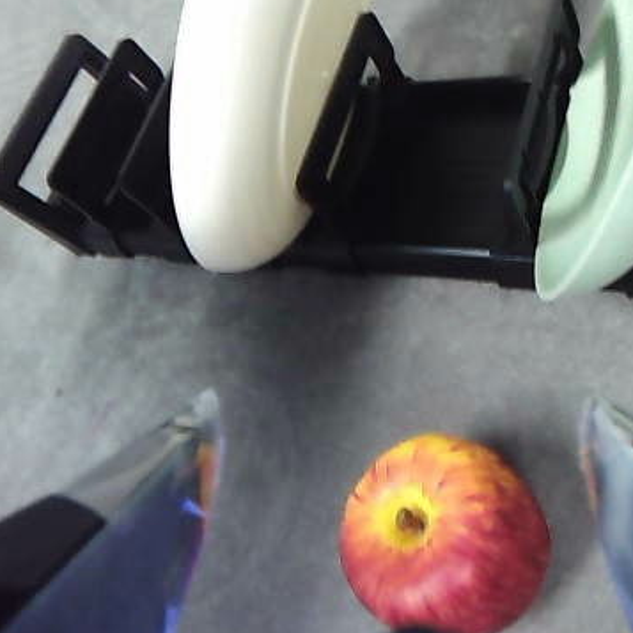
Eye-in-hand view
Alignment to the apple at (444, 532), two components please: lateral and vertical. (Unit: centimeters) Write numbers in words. right one centimetre and down eleven centimetres
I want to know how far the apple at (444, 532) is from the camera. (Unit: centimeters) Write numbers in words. twenty-seven centimetres
